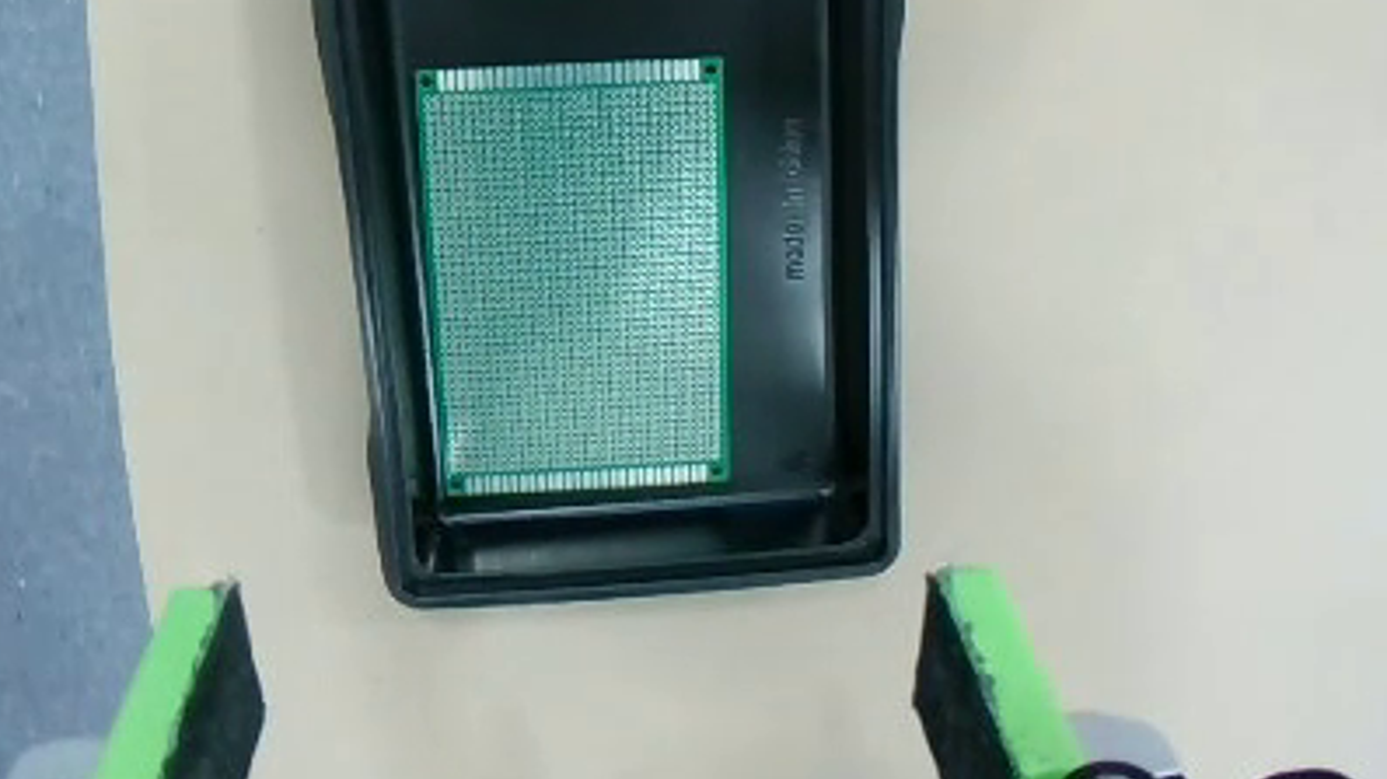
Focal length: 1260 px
Side to side, the width of the pale green perforated board is about 78 mm.
Measured end to end, the pale green perforated board is approximately 117 mm.
